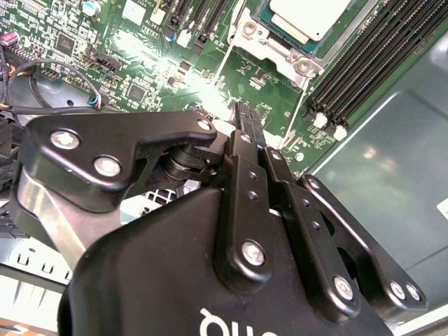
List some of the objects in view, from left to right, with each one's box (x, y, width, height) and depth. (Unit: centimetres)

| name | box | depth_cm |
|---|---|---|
| green motherboard | [0, 0, 399, 177] | 20.4 |
| black cable | [4, 106, 116, 9] | 21.2 |
| black cable | [6, 59, 95, 45] | 20.3 |
| black cable | [29, 75, 23, 33] | 21.9 |
| black memory slot | [164, 0, 28, 38] | 18.0 |
| black memory slot | [193, 0, 36, 55] | 18.5 |
| black memory slot | [313, 0, 95, 102] | 20.9 |
| black memory slot | [324, 0, 107, 115] | 20.0 |
| black memory slot | [342, 1, 106, 118] | 18.8 |

